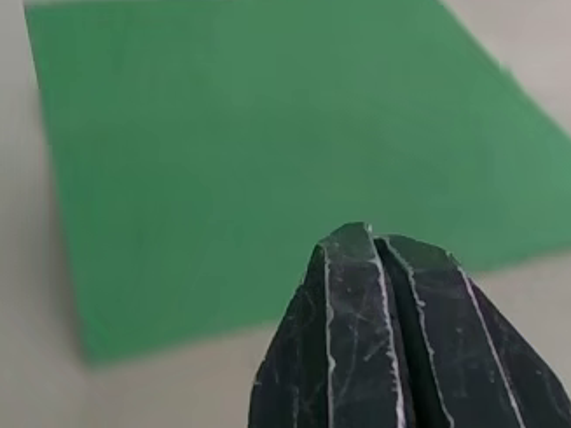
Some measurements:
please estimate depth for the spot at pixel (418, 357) 6.5 centimeters
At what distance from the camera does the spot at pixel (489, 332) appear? 6.9 centimeters
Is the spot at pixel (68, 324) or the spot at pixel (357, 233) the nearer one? The spot at pixel (357, 233)
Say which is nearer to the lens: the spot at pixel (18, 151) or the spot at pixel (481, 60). The spot at pixel (18, 151)
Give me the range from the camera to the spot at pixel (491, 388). 6.2 centimeters
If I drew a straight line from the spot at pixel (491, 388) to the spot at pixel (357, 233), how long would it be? 3.1 centimeters
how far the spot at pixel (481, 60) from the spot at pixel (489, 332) 14.5 centimeters
